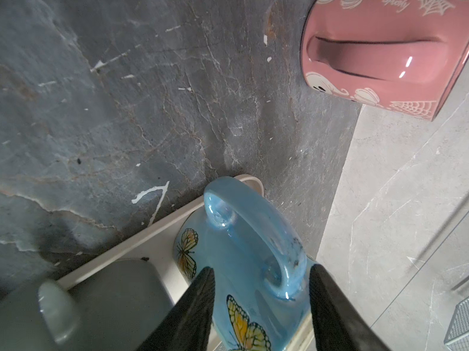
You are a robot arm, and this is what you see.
Horizontally, relative to the handle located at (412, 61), is the blue butterfly mug left or right in the picture?
left
For reaching the blue butterfly mug, does the handle go up or down in the picture?
down
